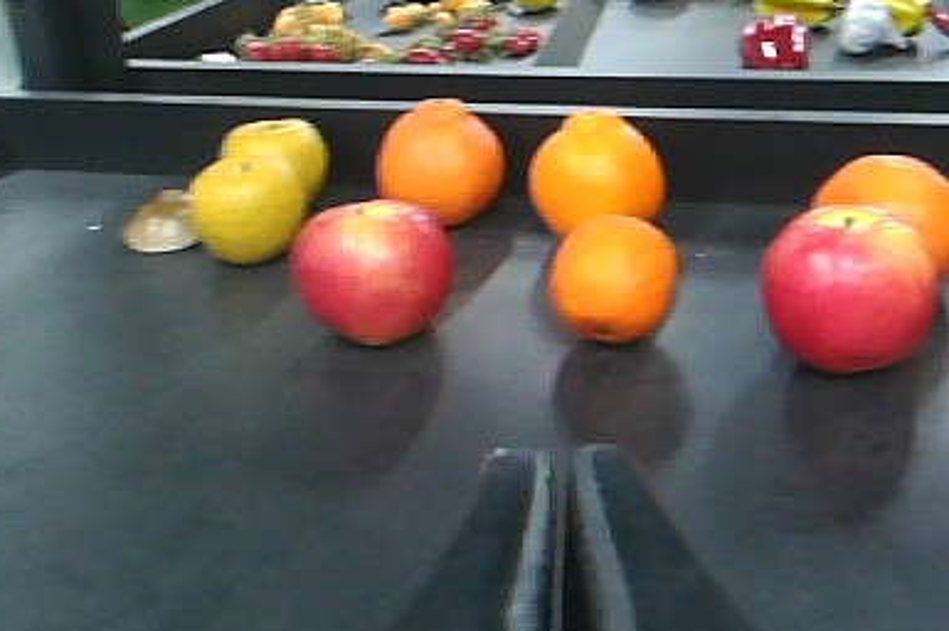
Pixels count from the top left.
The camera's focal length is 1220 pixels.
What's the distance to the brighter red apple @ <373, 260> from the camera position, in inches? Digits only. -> 28.7
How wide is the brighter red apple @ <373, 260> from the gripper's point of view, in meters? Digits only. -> 0.098
